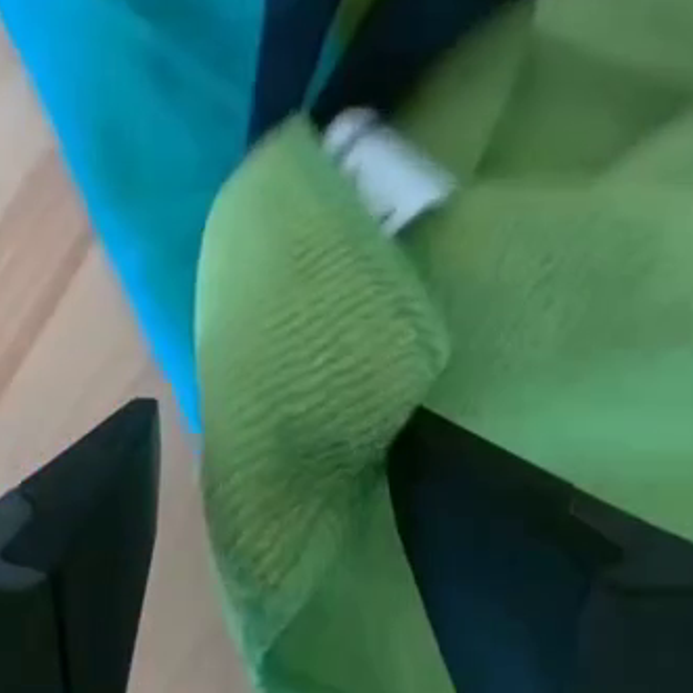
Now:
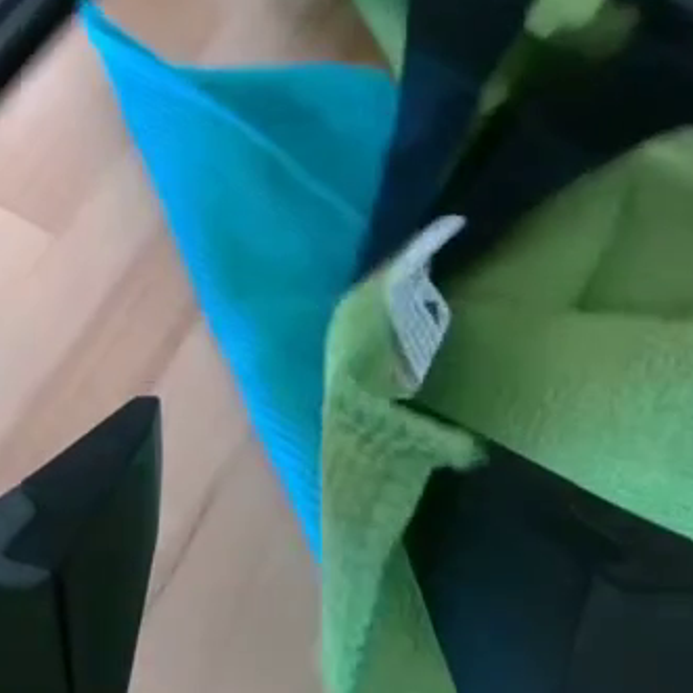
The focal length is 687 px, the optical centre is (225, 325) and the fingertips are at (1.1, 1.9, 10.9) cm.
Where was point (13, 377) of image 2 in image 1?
out of view
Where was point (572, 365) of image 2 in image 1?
[495, 237]
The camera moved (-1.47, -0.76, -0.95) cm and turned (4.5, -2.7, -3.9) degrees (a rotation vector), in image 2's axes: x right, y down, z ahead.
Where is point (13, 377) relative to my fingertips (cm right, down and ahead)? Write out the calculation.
Match in image 1: out of view, so can't triangulate
Depth by eye ≈ 16.8 cm
Right of the camera = (x - centre x) × depth / focal length = (13 - 225) × 16.8 / 687 = -5.2 cm
Down from the camera = (y - centre y) × depth / focal length = (377 - 325) × 16.8 / 687 = 1.3 cm
From the fingertips = (right, down, depth) - fingertips = (-5.2, 1.3, 16.8) - (1.1, 1.9, 10.9) = (-6.3, -0.6, 5.9) cm
Between the fingers? no
